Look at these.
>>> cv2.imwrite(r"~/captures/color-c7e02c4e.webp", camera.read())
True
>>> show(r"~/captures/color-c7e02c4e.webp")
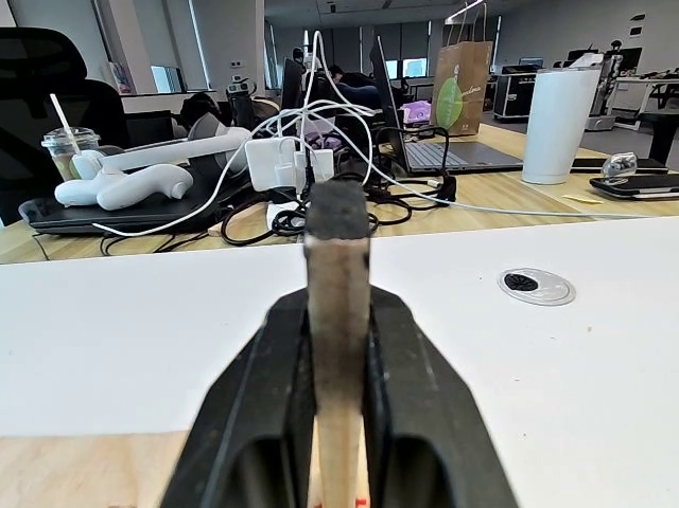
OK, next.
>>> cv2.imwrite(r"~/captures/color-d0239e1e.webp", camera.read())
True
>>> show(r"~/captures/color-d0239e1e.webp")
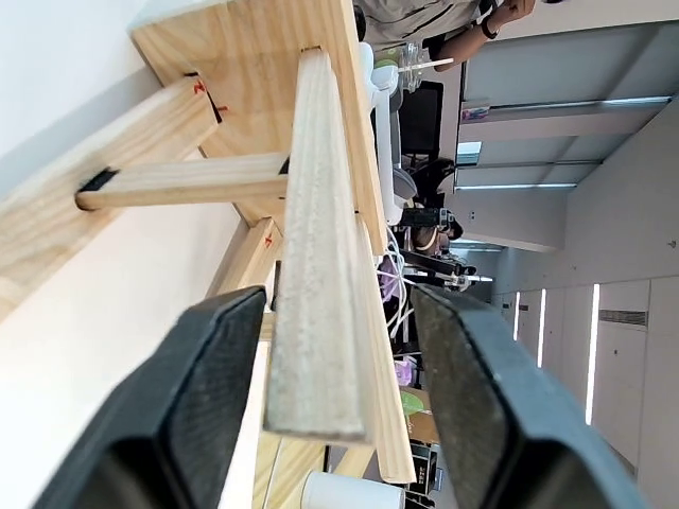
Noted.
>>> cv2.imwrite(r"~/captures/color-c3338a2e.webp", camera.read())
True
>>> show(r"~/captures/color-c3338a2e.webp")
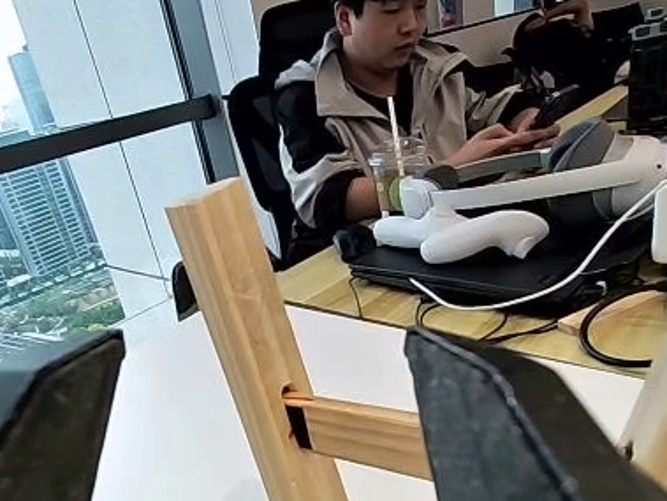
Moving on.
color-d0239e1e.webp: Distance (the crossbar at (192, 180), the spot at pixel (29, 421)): 16.1 cm
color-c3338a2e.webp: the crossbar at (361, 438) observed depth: 21.3 cm
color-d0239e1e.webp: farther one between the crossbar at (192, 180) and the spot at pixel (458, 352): The crossbar at (192, 180)
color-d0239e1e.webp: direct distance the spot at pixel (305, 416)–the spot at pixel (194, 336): 2.8 cm
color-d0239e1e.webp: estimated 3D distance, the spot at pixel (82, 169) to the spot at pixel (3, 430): 14.0 cm
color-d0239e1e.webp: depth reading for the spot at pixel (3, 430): 16.0 cm
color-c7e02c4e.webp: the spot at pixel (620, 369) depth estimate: 19.6 cm
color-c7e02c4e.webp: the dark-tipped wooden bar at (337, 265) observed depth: 6.3 cm
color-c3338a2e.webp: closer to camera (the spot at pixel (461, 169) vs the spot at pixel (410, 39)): The spot at pixel (461, 169)
